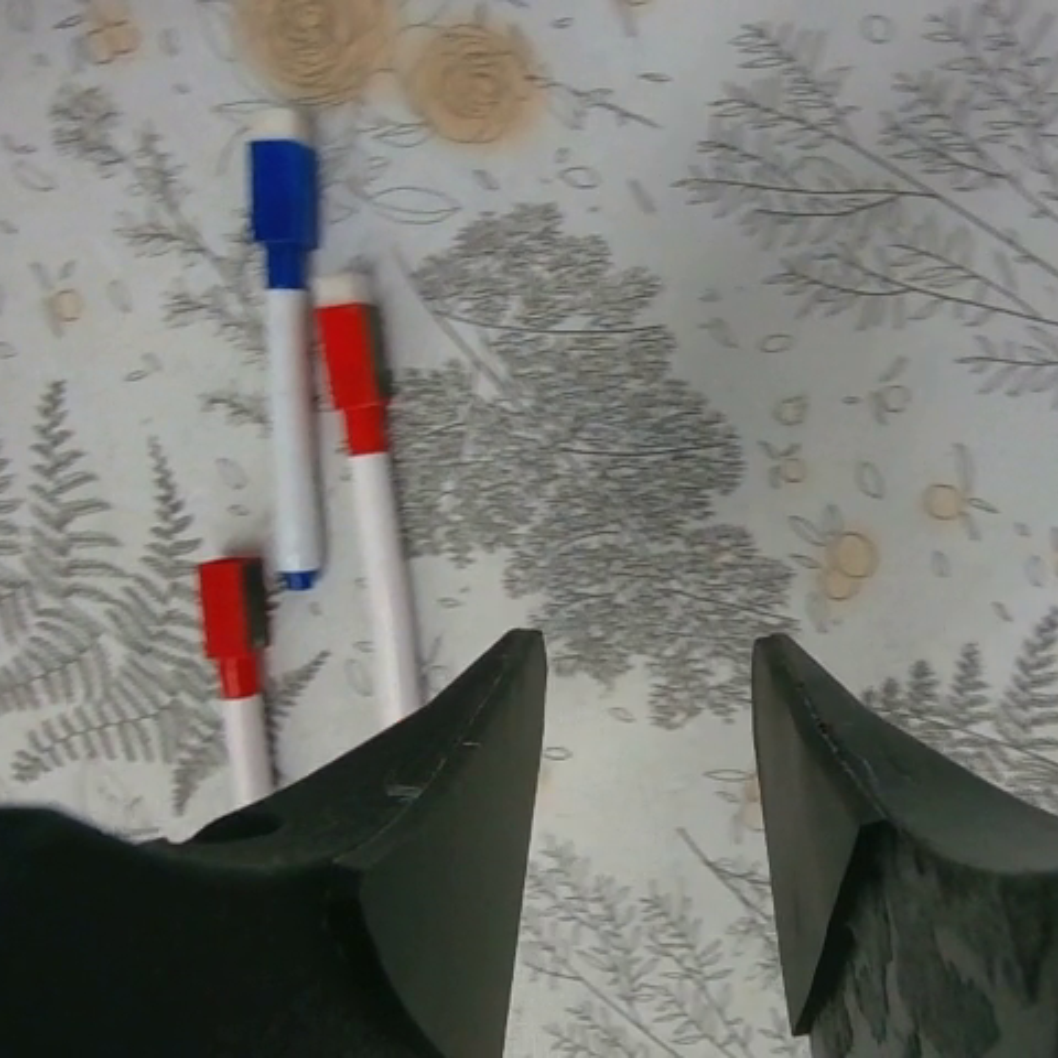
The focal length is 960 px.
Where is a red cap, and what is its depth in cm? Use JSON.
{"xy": [232, 583], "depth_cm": 22.6}
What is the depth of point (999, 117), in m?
0.212
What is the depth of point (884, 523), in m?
0.223
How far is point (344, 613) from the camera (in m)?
0.238
